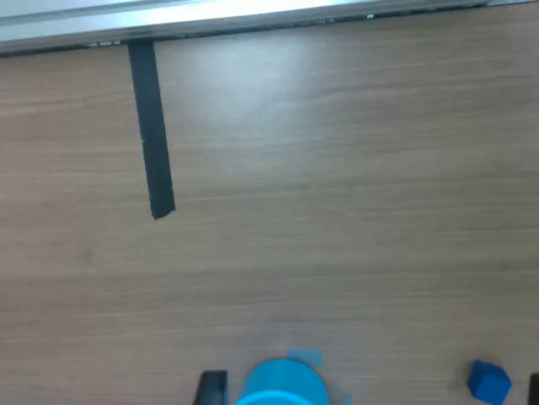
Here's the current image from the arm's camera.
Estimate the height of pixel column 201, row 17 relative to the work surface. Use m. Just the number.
0.084
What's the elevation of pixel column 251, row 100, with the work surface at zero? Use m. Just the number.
0.000
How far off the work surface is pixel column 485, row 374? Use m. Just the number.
0.023
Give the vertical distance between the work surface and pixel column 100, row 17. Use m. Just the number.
0.086
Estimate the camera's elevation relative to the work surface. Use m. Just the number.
0.455
